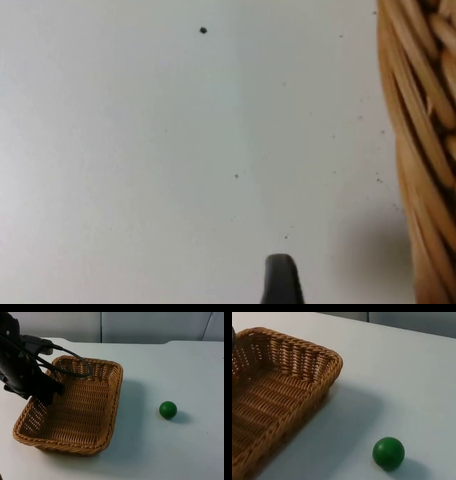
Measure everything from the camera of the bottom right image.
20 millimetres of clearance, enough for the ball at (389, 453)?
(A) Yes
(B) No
(B) No
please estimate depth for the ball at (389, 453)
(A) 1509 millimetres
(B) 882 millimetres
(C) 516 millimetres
(C) 516 millimetres
